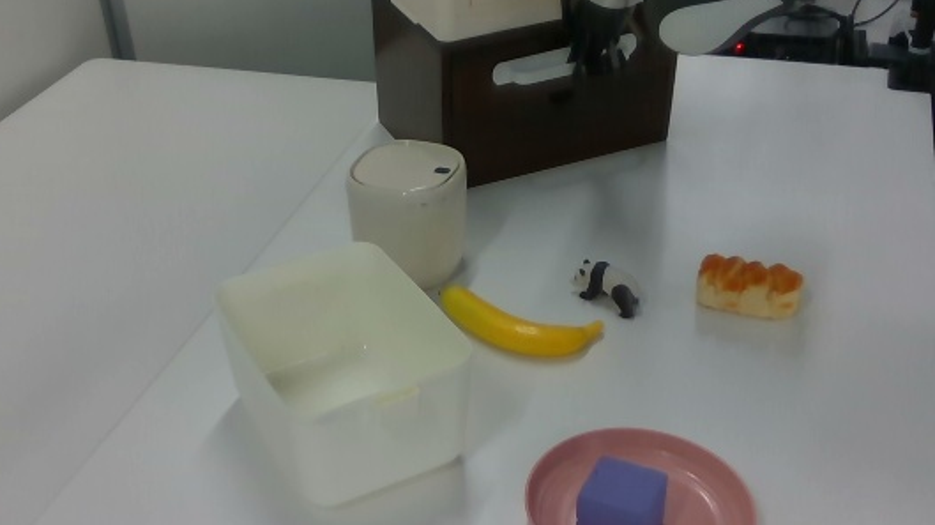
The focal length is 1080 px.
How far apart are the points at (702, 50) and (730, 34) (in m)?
0.033
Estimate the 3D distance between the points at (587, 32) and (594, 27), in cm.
3.5
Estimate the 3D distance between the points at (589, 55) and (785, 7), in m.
0.339
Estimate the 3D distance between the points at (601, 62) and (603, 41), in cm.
3.0
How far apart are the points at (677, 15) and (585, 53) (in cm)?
27.1
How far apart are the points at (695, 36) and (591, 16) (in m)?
0.196
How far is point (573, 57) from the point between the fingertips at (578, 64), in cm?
1.5
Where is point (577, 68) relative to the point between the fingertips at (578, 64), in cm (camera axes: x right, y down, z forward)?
-0.6, 0.9, -2.0
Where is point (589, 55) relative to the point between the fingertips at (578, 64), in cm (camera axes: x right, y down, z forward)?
0.3, 0.2, -5.4
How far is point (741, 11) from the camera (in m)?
1.040
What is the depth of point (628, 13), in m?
1.240
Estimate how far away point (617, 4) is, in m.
1.200
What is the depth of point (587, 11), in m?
1.239
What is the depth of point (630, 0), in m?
1.198
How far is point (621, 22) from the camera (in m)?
1.251
